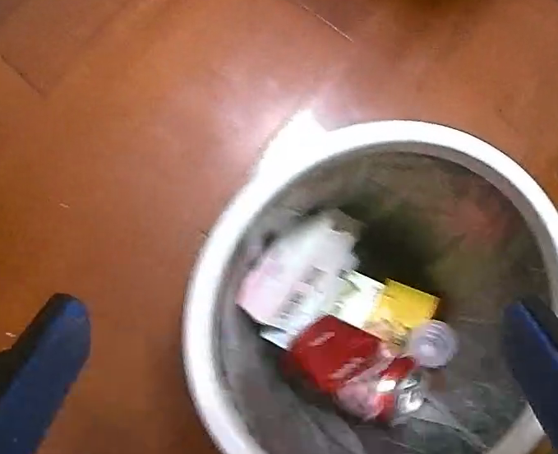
From the lens, the spot at pixel (234, 182) is about 20.7 inches away.
The distance from the camera to the spot at pixel (80, 94) is 20.3 inches.
Looking through the camera, the spot at pixel (533, 96) is about 22.7 inches away.
The distance between the lens and the spot at pixel (111, 417) is 19.2 inches.
